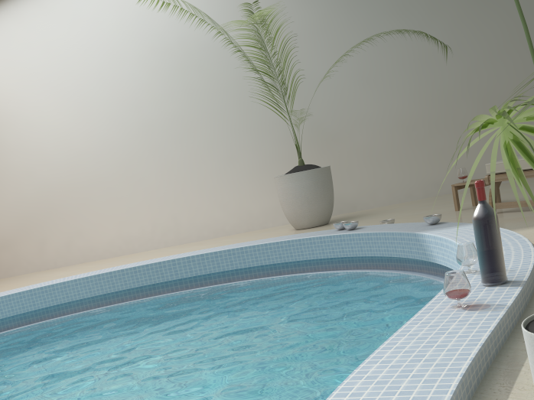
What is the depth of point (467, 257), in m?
3.101
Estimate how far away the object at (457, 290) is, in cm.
255.9
